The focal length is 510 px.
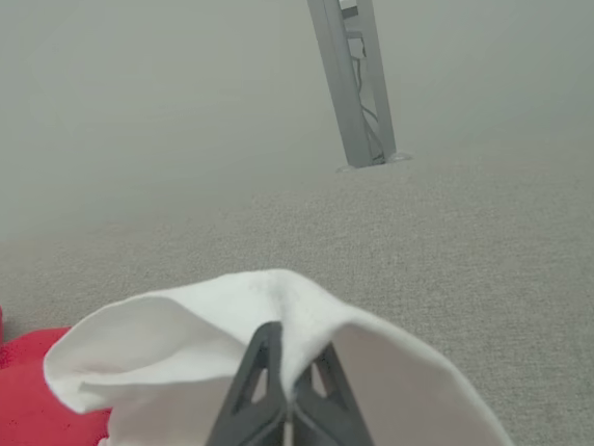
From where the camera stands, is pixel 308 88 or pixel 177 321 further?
pixel 308 88

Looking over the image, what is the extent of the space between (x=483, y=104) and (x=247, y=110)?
30.8 centimetres

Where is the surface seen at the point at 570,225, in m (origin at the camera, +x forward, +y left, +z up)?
(0.286, -0.149, -0.001)

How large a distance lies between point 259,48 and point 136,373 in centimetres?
60.7

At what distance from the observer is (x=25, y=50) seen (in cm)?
73.1

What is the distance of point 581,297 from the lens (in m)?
0.236

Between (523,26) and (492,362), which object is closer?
(492,362)

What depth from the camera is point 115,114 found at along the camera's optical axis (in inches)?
30.04

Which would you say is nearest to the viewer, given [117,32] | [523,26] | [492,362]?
[492,362]

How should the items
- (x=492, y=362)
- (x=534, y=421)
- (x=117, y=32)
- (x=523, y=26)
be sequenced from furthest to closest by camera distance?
1. (x=117, y=32)
2. (x=523, y=26)
3. (x=492, y=362)
4. (x=534, y=421)

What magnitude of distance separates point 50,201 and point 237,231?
60.7cm

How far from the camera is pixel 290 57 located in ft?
2.242

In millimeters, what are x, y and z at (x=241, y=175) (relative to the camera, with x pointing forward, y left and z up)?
(781, 85, 70)

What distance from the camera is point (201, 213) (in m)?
0.438

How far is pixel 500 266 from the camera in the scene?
269 mm

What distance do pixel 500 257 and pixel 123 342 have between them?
8.24 inches

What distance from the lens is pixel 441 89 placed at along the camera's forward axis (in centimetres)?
67.6

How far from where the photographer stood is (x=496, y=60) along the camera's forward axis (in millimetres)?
642

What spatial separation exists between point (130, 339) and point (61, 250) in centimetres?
36.5

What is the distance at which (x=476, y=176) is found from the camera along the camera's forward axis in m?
0.366

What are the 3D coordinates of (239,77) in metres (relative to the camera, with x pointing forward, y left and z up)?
(0.707, 0.078, 0.191)

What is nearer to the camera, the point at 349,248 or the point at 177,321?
the point at 177,321

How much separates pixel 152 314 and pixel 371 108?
0.621 metres
